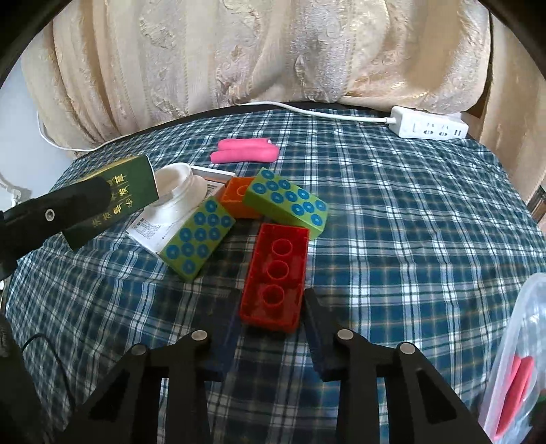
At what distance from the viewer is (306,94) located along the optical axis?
1.008 feet

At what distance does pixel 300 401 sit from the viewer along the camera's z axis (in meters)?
0.091

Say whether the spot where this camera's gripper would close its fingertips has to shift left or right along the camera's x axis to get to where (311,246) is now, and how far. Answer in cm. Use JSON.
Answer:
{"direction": "right", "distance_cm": 2.6}

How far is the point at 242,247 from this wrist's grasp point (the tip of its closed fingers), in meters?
0.049

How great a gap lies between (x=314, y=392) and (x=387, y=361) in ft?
0.177

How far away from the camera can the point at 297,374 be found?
0.333 feet

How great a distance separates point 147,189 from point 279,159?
16.0cm

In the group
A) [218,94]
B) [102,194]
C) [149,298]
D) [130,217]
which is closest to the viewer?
[102,194]

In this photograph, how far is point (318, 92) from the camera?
0.289 metres

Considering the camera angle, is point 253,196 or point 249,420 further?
point 253,196

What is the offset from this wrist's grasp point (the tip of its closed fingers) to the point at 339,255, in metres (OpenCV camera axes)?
(0.045, -0.025, 0.015)

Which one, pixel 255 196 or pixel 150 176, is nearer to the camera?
pixel 150 176

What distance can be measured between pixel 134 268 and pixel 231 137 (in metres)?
0.221

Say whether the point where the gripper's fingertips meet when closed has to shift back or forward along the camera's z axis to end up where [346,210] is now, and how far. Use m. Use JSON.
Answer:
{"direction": "forward", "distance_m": 0.041}

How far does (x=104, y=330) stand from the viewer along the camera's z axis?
120 mm

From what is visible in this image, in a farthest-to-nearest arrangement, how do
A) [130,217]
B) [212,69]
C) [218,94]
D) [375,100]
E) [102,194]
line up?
[218,94] > [212,69] > [375,100] > [130,217] > [102,194]

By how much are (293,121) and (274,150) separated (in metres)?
0.125

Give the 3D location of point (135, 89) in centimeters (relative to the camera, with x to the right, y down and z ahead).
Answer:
(-31.4, -33.8, 30.2)

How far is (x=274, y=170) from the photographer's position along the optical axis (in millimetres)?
214

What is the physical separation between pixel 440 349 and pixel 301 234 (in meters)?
0.126

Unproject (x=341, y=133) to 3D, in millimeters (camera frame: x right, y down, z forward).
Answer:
(94, -149, 257)

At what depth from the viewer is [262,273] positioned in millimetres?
120

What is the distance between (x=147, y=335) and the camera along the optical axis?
0.392 feet

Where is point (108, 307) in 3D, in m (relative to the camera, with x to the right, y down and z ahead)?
(-0.144, 0.059, 0.133)

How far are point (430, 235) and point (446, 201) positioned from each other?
0.212 feet

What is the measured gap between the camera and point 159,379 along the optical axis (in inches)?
2.39
